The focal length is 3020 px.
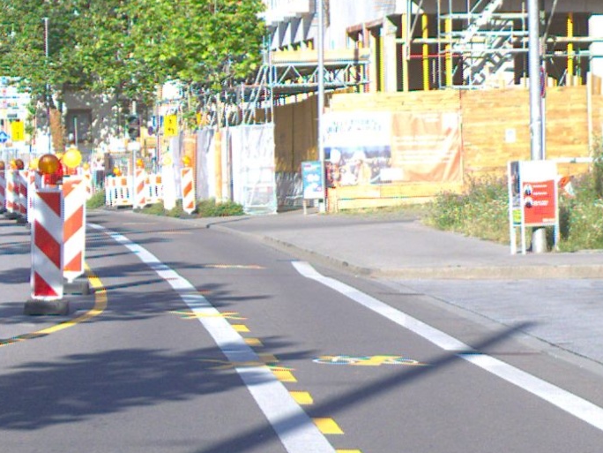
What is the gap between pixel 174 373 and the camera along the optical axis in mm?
21085

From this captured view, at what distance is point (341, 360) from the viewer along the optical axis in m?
22.8

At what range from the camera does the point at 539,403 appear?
61.9 feet

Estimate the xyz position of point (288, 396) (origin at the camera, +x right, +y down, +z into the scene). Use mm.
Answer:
(-83, 1070, 19079)

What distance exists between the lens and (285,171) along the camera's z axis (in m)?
76.5

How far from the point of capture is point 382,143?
71.9 meters

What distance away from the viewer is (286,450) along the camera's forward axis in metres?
15.6

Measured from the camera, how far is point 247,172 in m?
78.3

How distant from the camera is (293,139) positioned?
76.8 meters

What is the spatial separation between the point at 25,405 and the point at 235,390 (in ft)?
5.53

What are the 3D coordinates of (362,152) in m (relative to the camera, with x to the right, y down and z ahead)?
(1.47, -1.75, 71.89)

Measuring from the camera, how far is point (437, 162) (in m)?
71.9

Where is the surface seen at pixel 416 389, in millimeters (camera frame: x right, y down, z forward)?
(756, 1068, 19964)
